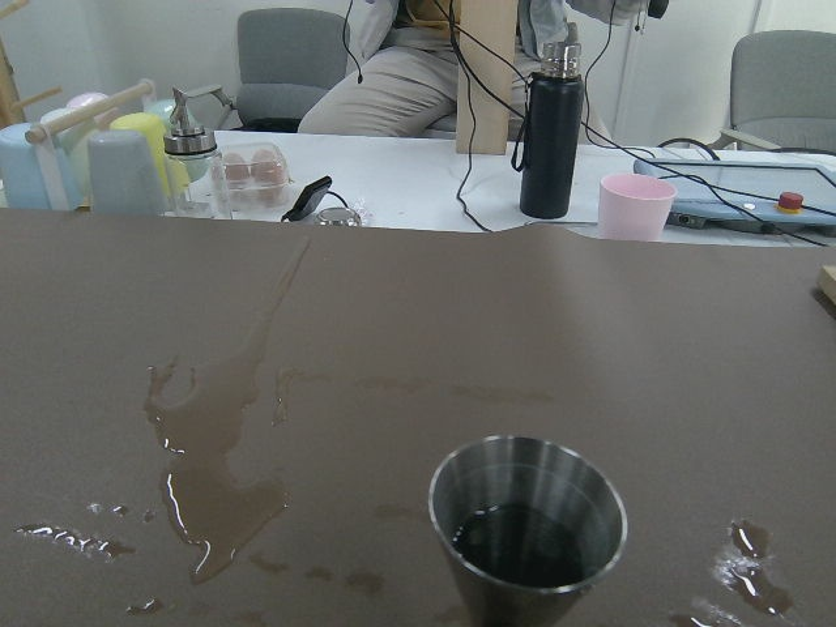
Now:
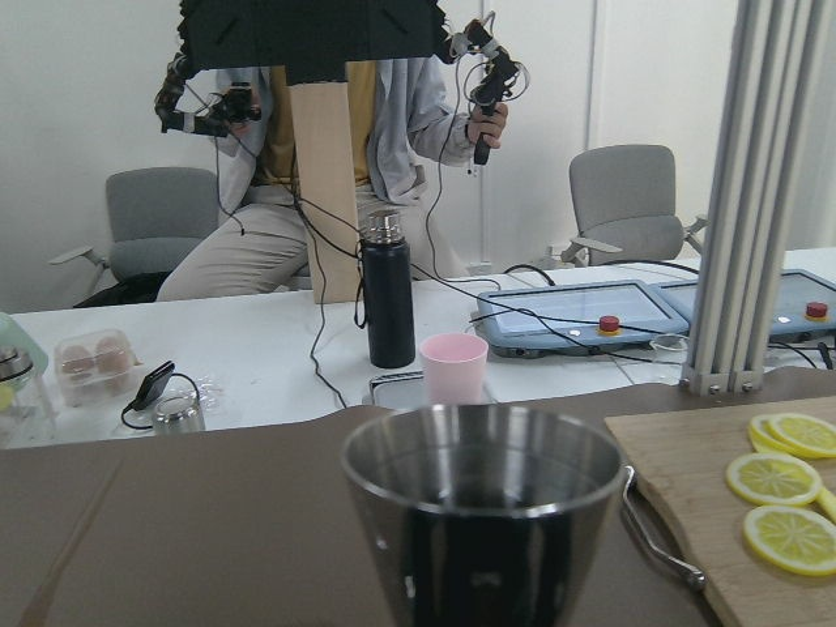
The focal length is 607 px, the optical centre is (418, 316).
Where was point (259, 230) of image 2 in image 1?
[399, 74]
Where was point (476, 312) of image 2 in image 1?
hidden
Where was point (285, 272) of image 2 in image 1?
[420, 123]
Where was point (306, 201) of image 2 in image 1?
[465, 34]
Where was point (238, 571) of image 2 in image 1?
[442, 341]
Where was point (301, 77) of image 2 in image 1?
out of view
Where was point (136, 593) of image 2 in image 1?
[346, 344]
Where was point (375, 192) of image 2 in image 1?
[523, 46]
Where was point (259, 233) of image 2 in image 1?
[399, 77]
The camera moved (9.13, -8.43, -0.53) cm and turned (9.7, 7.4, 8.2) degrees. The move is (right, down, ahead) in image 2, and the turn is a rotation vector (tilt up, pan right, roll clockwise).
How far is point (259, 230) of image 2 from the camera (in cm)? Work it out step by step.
Same point in image 1: (399, 74)
Lens distortion: small
Without the rotation = (399, 74) rotated by (-9.7, -7.4, -8.2) degrees = (297, 194)
Parallax in x = 297 - 259 = 38 px
Pixels from centre = 297 - 418 = -121 px
Depth = (focal length · move right - pixels from centre · move ahead) / parallax = (607 · 9.13 - (-121) · (-0.53)) / 38 = (5541.91 - 64.13) / 38 = 5477.78 / 38 = 144.2 cm
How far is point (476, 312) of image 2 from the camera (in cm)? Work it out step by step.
Same point in image 1: hidden, so can't triangulate
Depth by eye ≈ 107.4 cm
